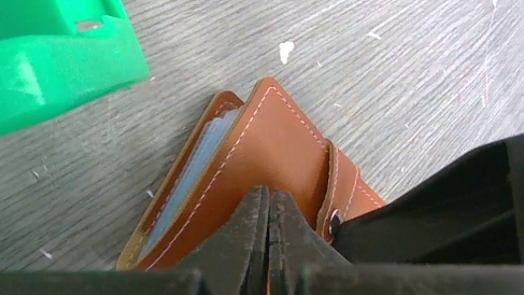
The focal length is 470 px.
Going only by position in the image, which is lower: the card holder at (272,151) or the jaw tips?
The jaw tips.

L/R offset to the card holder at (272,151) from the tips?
0.2 cm to the right.

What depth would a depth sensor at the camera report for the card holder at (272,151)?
15.4 cm.

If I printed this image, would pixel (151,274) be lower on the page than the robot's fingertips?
Yes.

